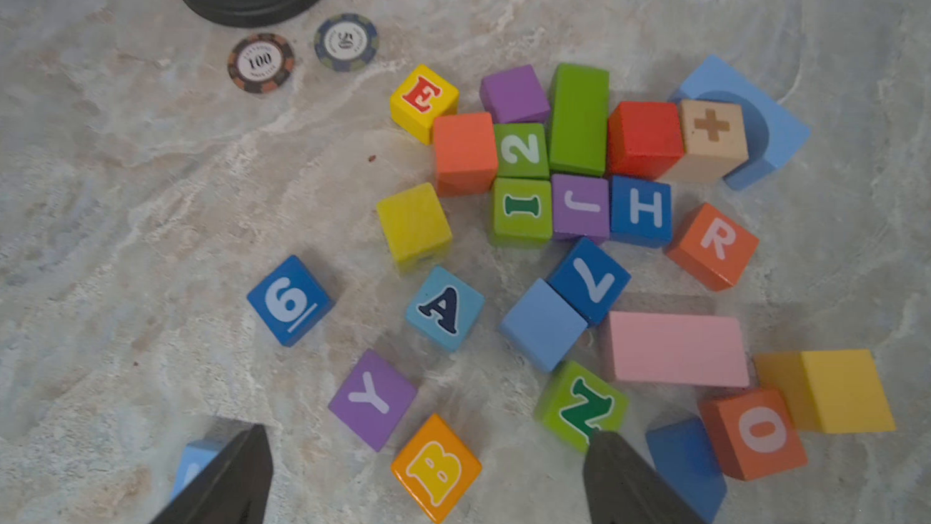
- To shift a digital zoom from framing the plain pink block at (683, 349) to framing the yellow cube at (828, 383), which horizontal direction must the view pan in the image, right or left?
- right
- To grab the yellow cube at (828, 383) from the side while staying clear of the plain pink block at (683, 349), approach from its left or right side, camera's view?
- right
